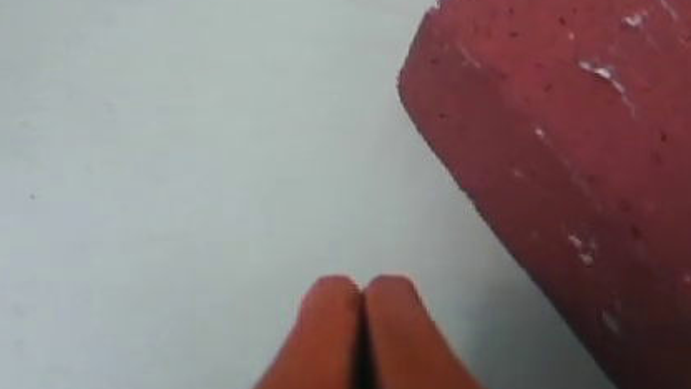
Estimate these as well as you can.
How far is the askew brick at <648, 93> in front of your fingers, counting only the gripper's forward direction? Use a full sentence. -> Along the gripper's pointing direction, the askew brick at <648, 93> lies ahead of the fingertips by 1.6 in.
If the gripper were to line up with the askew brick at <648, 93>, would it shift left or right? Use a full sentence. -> Relative to the end effector, the askew brick at <648, 93> falls on the right.
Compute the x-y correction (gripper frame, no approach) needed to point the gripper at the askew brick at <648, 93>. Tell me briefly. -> Go 2.1 in to the right and 1.0 in up.
